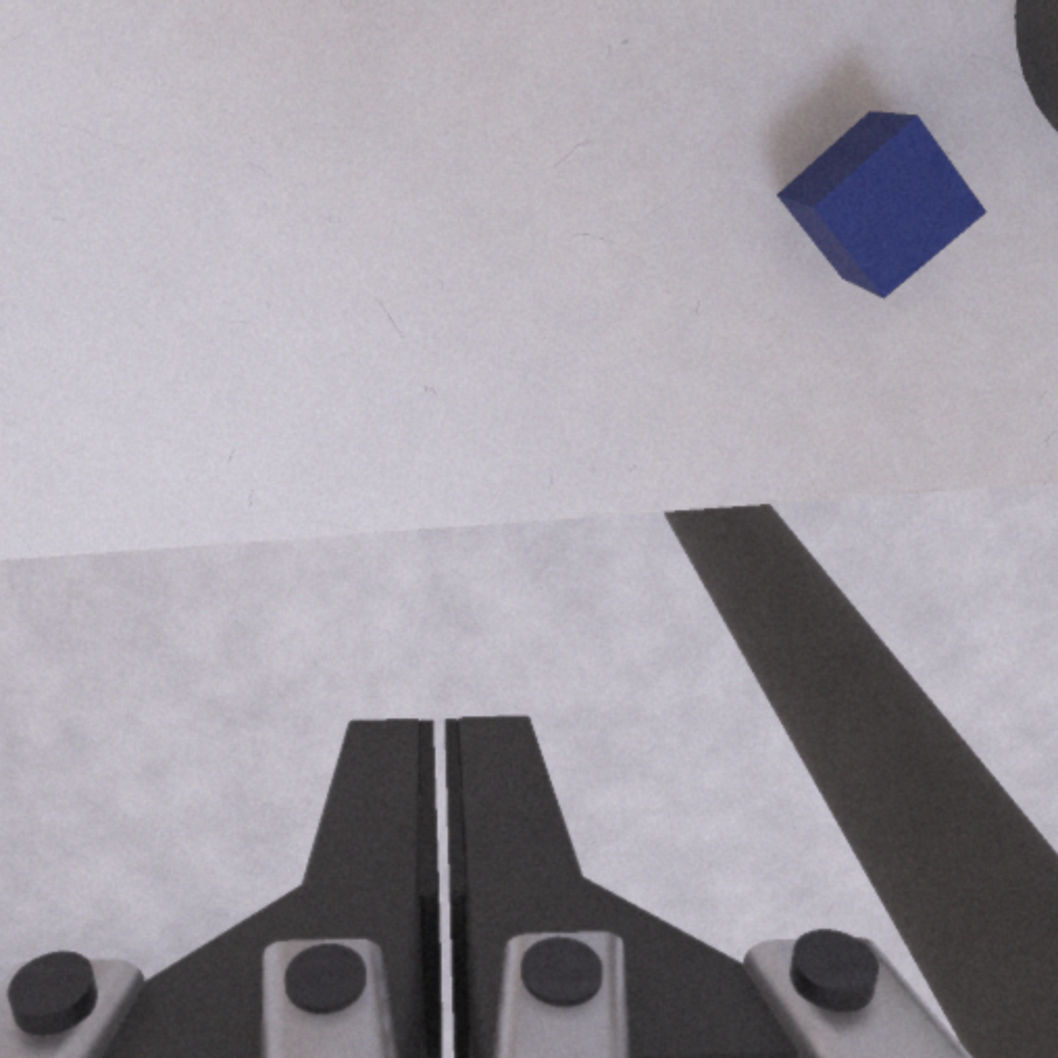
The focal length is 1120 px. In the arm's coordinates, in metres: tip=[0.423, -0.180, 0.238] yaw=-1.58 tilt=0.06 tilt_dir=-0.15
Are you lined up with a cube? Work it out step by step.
Cube: at (882, 200)
Where the gripper would land: (424, 317)
Offset right in the image ≈ 0.104 m
Offset up in the image ≈ 0.029 m
Image right, in the arm's axes = (cos(yaw), sin(yaw)) = (cos(-1.58), sin(-1.58)) = (-0.009, -1.000)
Image up, in the arm's axes = (-sin(yaw), cos(yaw)) = (1.000, -0.009)
Move = offset right × image right + offset up × image up = 0.104 × (-0.009, -1.000) + 0.029 × (1.000, -0.009) = (0.028, -0.104) m
New position = tip + move = (0.423, -0.180) + (0.028, -0.104) = (0.451, -0.284) m
Length of the move = √(0.028² + (-0.104)²) = 0.108 m
Lined up (within 0.02 m)? 0.108 ≥ 0.02, so no
